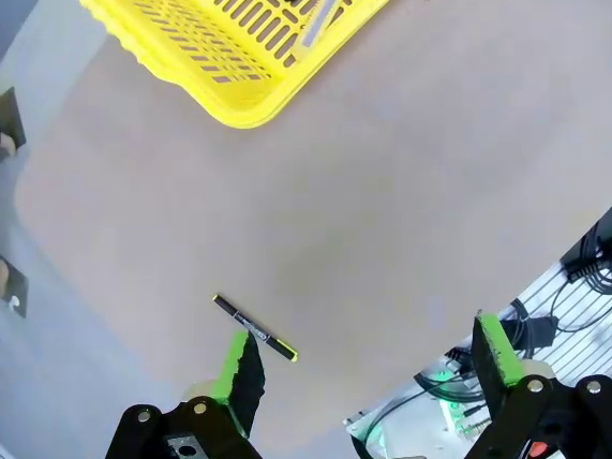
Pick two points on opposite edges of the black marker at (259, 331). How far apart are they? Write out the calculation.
Physical size: about 13.3 cm
Opposite edges: (213, 298), (297, 358)
Size in pixels = sqrt((297 - 213)^2 + (358 - 298)^2) = 103 px
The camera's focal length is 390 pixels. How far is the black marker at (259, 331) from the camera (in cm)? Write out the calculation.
Distance = focal length * physical size / size in pixels = 390 * 13.3 / 103 = 50.4 cm
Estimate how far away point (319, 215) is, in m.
0.44
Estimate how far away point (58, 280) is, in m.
1.47
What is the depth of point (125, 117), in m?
0.41
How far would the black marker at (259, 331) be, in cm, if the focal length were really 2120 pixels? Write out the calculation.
Distance = focal length * physical size / size in pixels = 2120 * 13.3 / 103 = 273.7 cm
